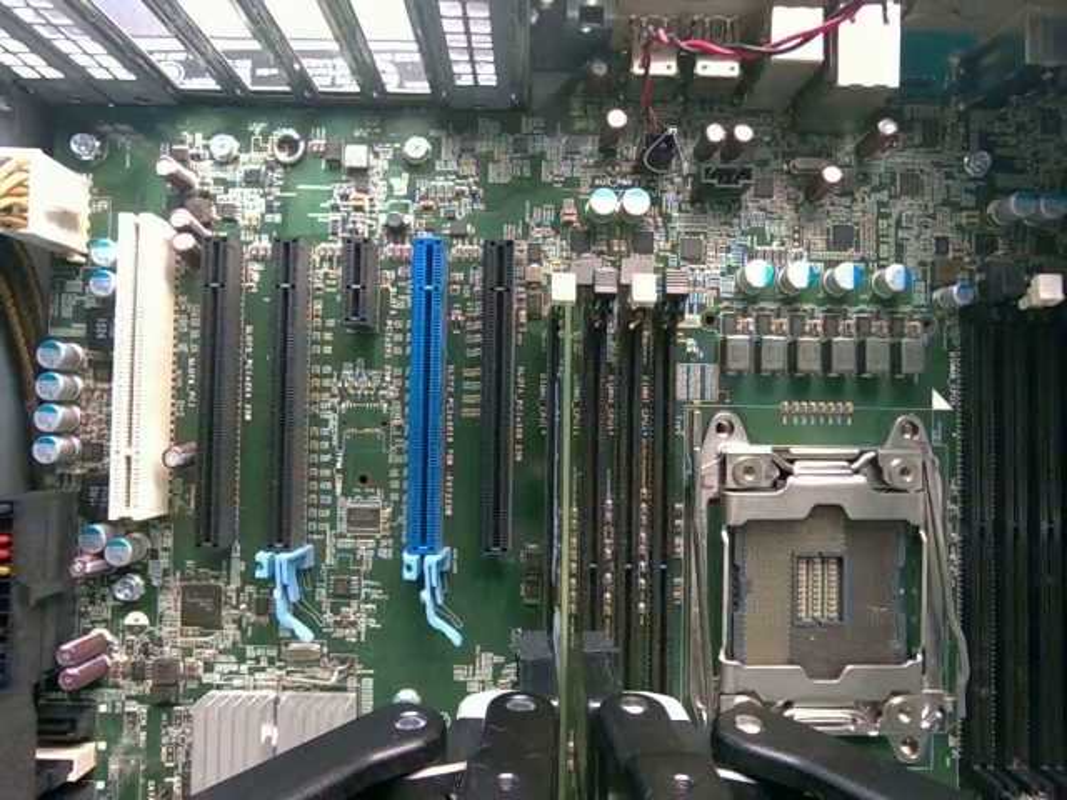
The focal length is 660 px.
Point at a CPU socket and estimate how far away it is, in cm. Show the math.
Position in the image: (824, 567)
Endpoints: (691, 587), (941, 587)
Size in pixels = 941 - 691 = 250 px
True size ≈ 7.5 cm
Distance = focal length × true size / size in pixels = 660 × 7.5 / 250 = 19.8 cm
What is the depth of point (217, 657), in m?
0.193
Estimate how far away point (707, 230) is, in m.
0.198
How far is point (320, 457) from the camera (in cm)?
19.5
